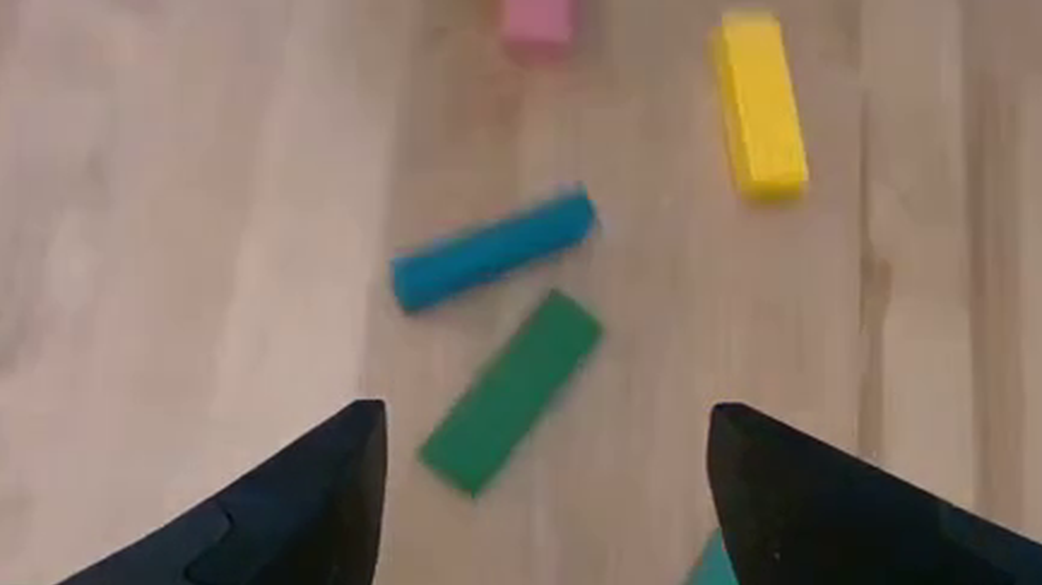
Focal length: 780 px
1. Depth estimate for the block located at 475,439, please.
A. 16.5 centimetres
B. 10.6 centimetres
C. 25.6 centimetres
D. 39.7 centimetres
C.
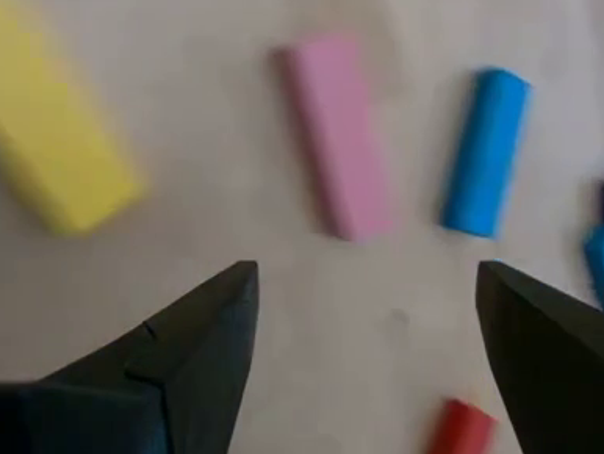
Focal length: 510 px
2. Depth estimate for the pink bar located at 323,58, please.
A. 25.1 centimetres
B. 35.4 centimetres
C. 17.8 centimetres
C.
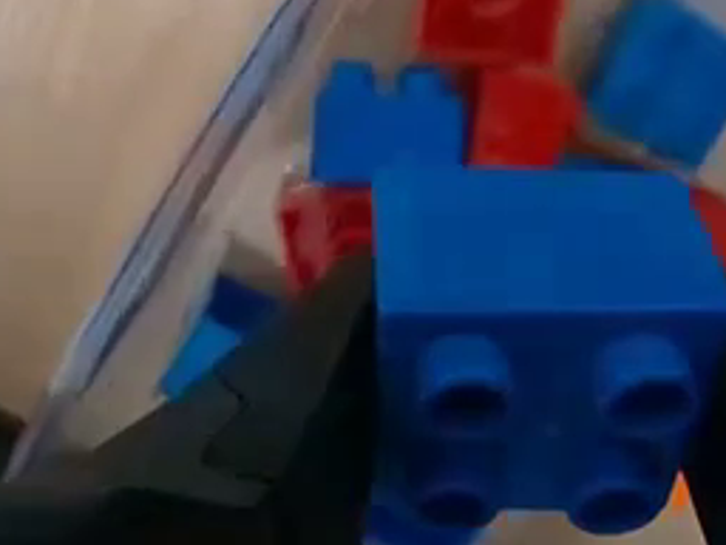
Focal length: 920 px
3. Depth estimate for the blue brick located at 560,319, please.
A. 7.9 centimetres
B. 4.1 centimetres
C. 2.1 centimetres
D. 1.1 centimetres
A.
